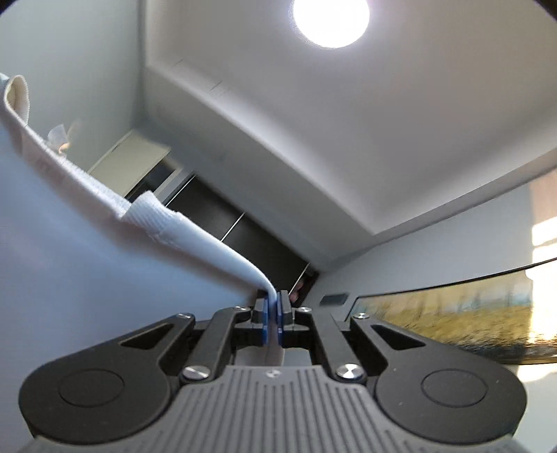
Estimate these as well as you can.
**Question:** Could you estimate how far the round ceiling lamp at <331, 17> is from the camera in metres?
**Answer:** 1.05 m

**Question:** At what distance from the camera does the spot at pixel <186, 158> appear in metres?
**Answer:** 2.67 m

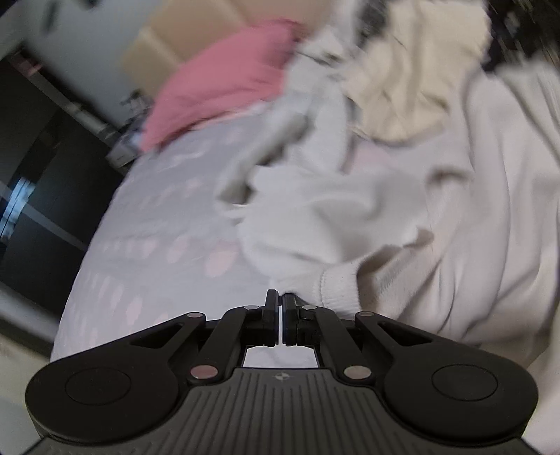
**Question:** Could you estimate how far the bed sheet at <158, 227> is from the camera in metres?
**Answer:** 0.61 m

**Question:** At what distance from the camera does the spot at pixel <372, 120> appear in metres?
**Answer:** 0.32 m

